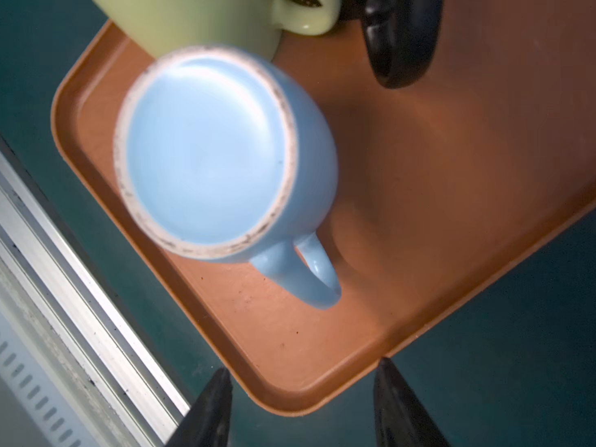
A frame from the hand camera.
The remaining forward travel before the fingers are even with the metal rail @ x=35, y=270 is 12.0 cm.
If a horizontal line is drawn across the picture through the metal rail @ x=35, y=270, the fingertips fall below it.
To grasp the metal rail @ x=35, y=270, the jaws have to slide left.
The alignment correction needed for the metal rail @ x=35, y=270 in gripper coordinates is 20.7 cm left and 4.1 cm down.
